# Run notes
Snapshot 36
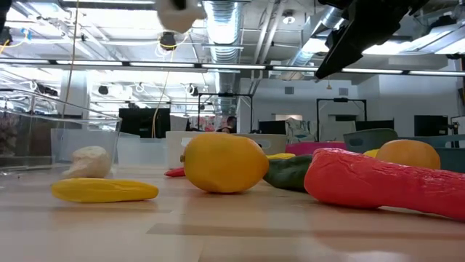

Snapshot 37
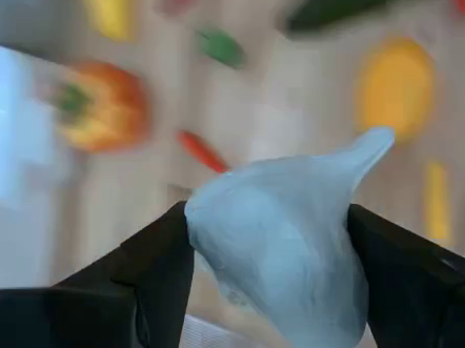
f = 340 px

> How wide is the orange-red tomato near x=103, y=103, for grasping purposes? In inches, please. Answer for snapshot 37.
3.1
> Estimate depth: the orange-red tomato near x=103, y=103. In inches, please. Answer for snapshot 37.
11.1
